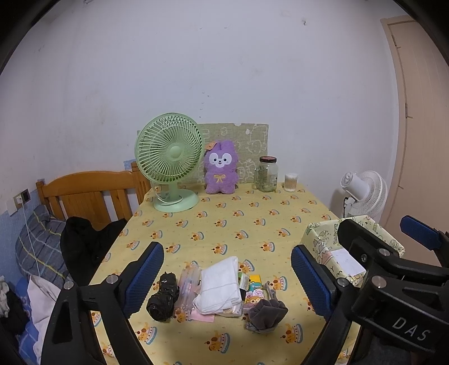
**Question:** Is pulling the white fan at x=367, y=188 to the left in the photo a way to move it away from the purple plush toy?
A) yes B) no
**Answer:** B

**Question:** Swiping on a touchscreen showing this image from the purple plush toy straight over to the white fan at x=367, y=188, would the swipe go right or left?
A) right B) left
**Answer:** A

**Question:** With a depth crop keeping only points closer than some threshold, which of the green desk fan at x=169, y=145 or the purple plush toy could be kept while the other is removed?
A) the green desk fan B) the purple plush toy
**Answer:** A

